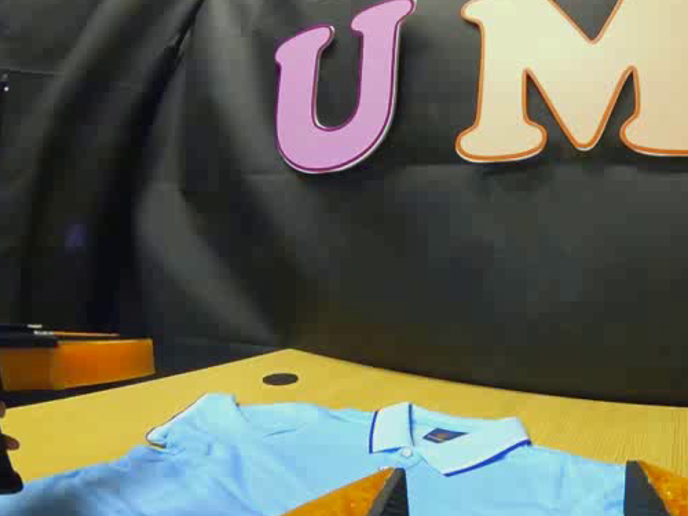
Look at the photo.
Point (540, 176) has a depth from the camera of 19 inches.
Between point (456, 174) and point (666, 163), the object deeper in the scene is point (456, 174).
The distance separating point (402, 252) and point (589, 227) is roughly 10 inches.
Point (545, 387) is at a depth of 20 inches.
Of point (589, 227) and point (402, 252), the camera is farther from point (402, 252).
